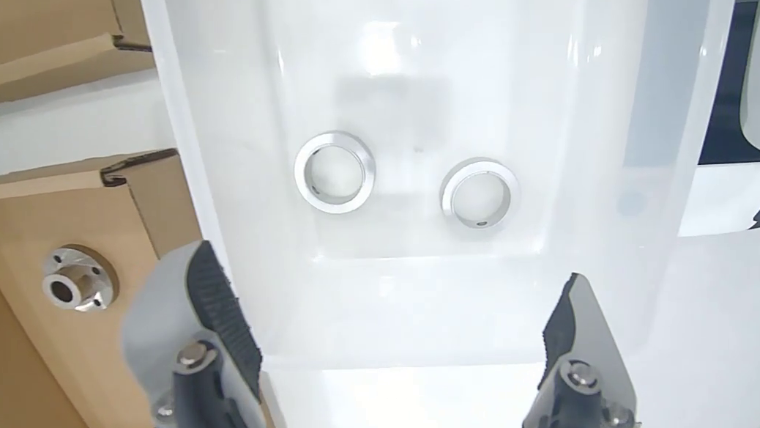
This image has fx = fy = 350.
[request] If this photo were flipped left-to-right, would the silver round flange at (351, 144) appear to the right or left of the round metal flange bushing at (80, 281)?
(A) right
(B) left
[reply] B
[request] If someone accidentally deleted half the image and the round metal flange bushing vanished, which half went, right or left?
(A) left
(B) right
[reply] A
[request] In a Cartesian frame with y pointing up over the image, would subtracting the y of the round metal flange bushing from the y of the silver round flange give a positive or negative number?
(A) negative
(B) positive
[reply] B
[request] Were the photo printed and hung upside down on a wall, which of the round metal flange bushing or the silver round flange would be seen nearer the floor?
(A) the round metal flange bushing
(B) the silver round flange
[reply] B
